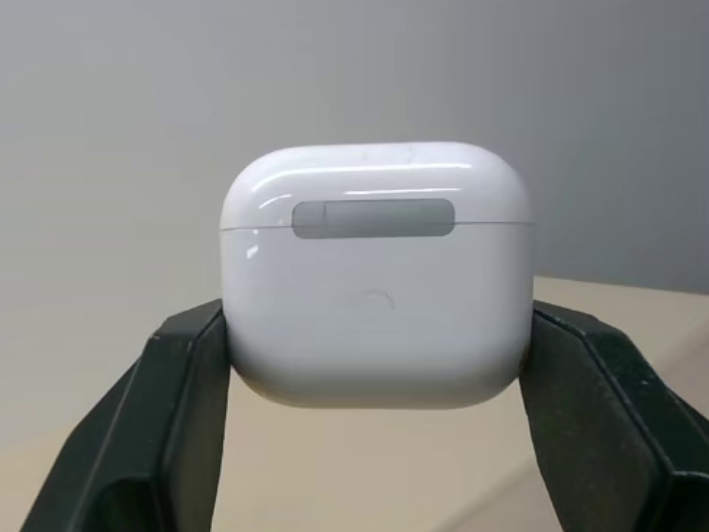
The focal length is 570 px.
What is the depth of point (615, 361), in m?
0.072
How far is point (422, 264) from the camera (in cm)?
8.6
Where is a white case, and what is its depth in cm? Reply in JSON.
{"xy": [371, 294], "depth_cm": 8.7}
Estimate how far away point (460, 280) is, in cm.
8.6
